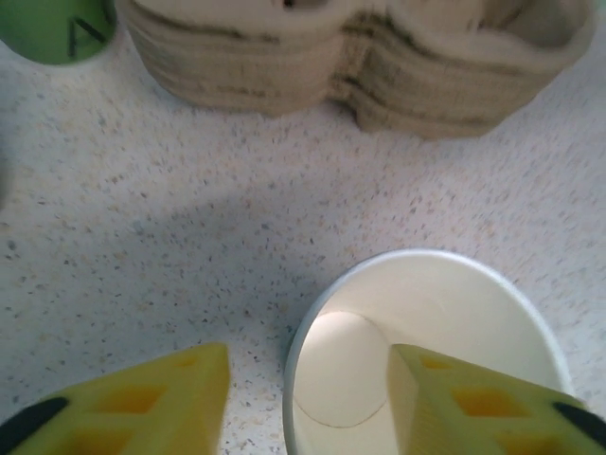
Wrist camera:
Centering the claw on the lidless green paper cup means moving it five inches to the left and three inches up.
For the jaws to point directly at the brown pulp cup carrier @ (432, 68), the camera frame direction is up.
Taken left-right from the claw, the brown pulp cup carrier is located two inches to the right.
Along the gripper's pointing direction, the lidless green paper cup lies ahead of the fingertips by six inches.
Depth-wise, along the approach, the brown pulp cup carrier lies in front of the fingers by four inches.
